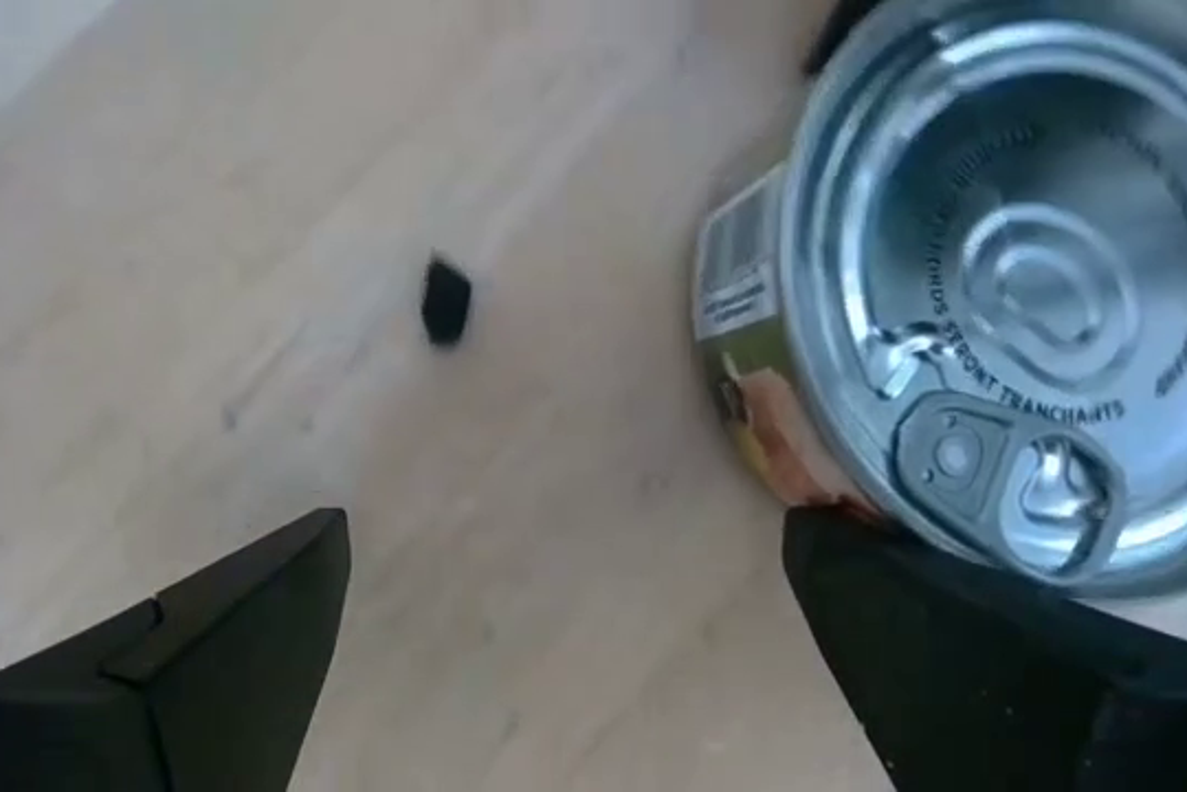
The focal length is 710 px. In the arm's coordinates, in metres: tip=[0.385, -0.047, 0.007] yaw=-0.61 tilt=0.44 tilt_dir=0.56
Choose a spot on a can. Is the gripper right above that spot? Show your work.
Can: pixel (992, 262)
Where the gripper would land: (547, 518)
Error right in the picture ≈ 0.046 m
Error up in the picture ≈ 0.036 m
Picture right, in the arm's axes = (cos(yaw), sin(yaw)) = (cos(-0.61), sin(-0.61)) = (0.820, -0.573)
Picture up, in the arm's axes = (-sin(yaw), cos(yaw)) = (0.573, 0.820)
Move = error right × picture right + error up × picture up = 0.046 × (0.820, -0.573) + 0.036 × (0.573, 0.820) = (0.058, 0.003) m
Target = tip + move = (0.385, -0.047) + (0.058, 0.003) = (0.443, -0.044) m
Distance to move = √(0.058² + 0.003²) = 0.058 m
Lined up (within 0.02 m)? 0.058 ≥ 0.02, so no
